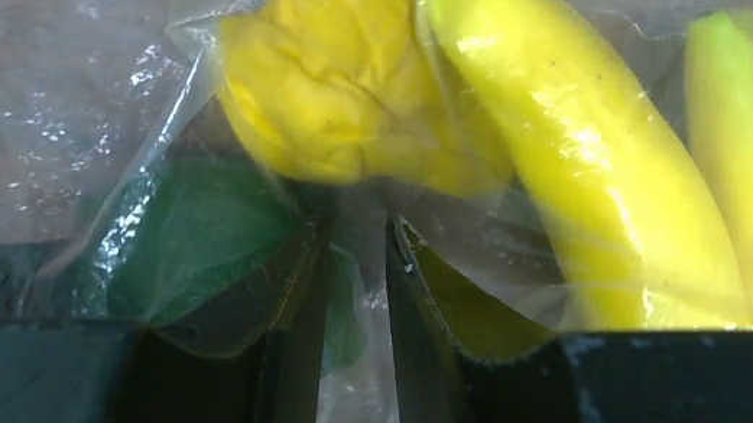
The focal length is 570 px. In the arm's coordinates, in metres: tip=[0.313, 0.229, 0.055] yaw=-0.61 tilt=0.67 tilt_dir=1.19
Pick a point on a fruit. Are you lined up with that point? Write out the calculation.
Fruit: pixel (633, 224)
Spot straight below the gripper: (368, 198)
Gap right in the picture ~ 0.061 m
Gap up in the picture ~ 0.014 m, after correcting for the viewing angle (in raw pixels, the point is below the landing spot)
Picture right, in the arm's axes = (cos(yaw), sin(yaw)) = (cos(-0.61), sin(-0.61)) = (0.820, -0.573)
Picture up, in the arm's axes = (-sin(yaw), cos(yaw)) = (0.573, 0.820)
Move = gap right * picture right + gap up * picture up = 0.061 * (0.820, -0.573) + 0.014 * (0.573, 0.820) = (0.058, -0.023) m
Target = tip + move = (0.313, 0.229) + (0.058, -0.023) = (0.371, 0.206) m
Distance to move = sqrt(0.058**2 + (-0.023)**2) = 0.062 m
Lined up (within 0.02 m)? 0.062 >= 0.02, so no
